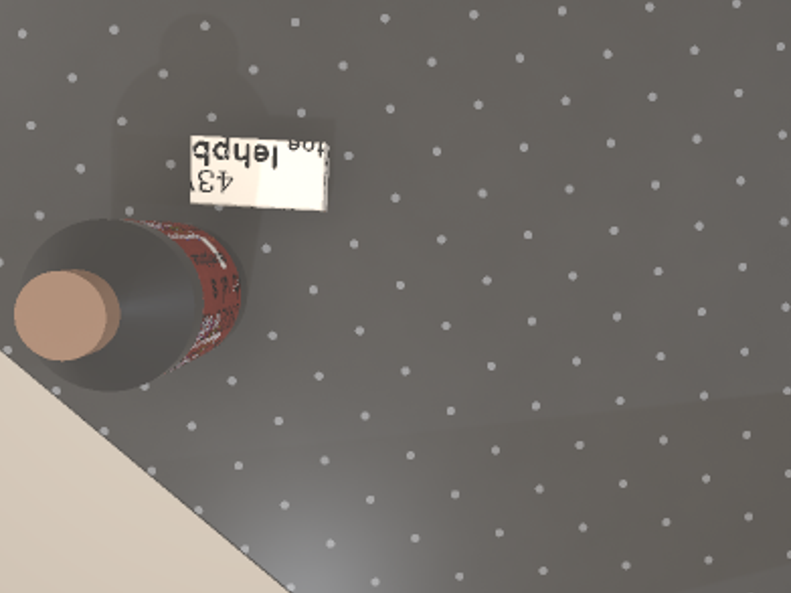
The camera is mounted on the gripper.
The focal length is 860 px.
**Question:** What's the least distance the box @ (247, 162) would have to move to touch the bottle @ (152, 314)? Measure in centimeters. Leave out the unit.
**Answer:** 1

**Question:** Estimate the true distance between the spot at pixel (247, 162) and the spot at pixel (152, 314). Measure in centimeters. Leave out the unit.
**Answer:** 11

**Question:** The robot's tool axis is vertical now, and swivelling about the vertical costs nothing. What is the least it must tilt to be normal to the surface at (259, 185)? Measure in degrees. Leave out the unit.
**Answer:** 0

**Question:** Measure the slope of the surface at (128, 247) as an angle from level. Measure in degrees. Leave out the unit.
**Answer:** 53

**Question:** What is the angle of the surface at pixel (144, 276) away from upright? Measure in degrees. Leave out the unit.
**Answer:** 37

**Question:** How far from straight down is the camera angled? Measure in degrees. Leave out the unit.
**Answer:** 5

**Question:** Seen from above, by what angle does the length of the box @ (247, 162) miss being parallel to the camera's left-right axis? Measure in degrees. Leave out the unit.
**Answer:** 3

